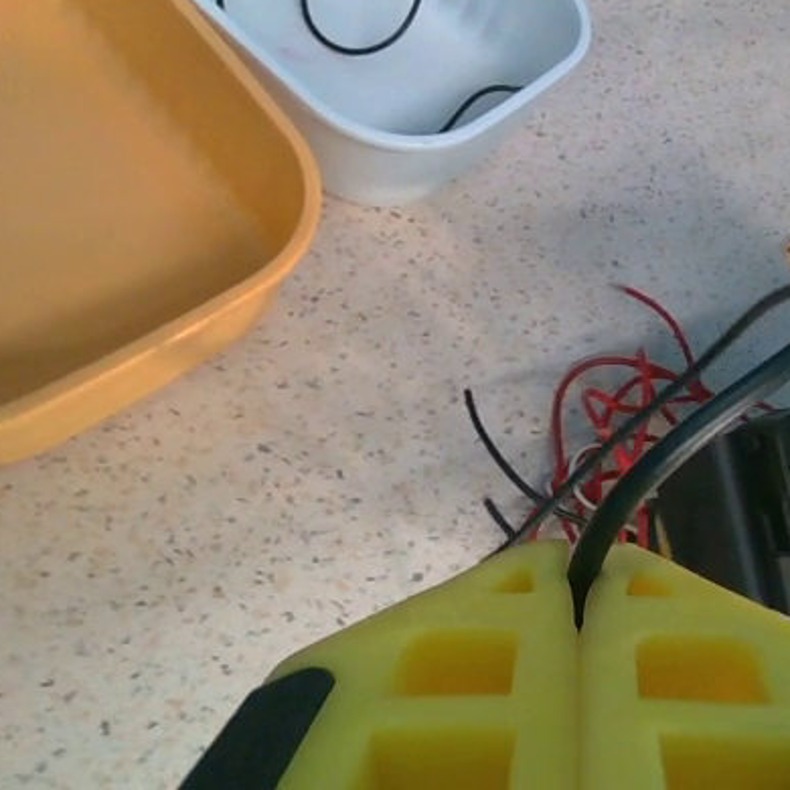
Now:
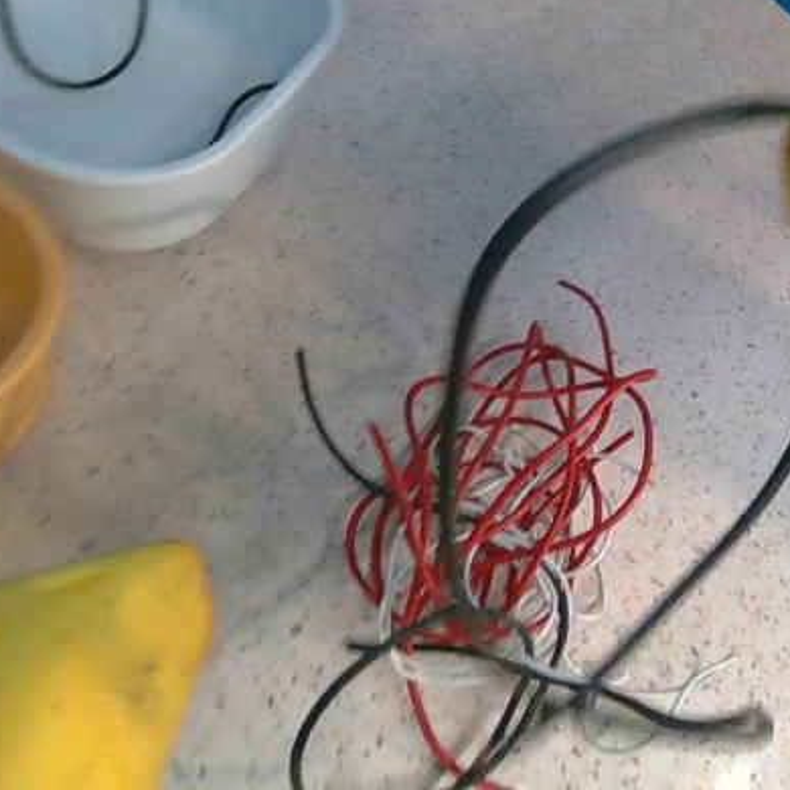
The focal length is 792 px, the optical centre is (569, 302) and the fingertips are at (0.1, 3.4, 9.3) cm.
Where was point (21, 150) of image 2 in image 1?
[302, 92]
